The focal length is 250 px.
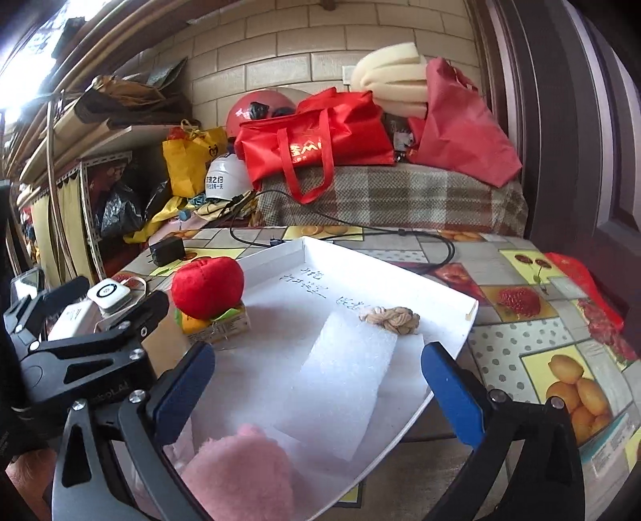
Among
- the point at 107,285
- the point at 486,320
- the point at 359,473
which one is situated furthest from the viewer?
the point at 107,285

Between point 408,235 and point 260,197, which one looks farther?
point 260,197

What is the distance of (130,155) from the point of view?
0.773m

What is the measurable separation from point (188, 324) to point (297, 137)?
50.8cm

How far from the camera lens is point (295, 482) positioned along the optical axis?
4.20 inches

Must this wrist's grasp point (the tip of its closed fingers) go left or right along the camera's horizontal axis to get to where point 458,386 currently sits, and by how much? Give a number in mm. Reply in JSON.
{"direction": "right", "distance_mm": 50}

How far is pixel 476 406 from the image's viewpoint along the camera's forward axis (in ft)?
0.194

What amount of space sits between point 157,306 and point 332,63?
973 millimetres

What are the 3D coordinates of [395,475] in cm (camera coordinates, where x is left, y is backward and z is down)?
(-4.8, -10.8, 12.5)

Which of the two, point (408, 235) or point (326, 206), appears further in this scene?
point (326, 206)

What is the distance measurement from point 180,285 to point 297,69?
0.931 meters

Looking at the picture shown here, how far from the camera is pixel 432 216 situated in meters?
0.551

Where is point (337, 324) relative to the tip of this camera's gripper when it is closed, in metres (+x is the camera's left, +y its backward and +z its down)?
(-0.013, -0.037, 0.000)

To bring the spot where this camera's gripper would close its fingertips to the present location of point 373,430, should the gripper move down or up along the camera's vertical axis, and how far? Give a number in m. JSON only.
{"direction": "down", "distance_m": 0.069}

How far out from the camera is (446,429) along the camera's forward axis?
0.430 feet

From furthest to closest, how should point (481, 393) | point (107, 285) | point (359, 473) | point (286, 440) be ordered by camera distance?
point (107, 285)
point (286, 440)
point (359, 473)
point (481, 393)

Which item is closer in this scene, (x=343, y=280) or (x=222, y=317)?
(x=222, y=317)

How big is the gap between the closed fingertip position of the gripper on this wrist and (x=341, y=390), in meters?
0.037

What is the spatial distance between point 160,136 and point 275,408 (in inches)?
39.48

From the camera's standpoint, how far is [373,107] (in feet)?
1.658

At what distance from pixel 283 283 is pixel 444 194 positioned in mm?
443

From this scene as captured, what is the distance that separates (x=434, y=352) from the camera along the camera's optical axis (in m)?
0.096

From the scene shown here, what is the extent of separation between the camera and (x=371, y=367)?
0.477 ft

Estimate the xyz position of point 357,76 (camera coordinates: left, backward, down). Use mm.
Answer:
(-107, -514, -534)

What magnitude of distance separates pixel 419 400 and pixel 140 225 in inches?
37.38

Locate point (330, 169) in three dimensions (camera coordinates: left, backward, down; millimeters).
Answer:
(-28, -506, -222)

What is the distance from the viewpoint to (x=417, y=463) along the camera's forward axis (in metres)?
0.113
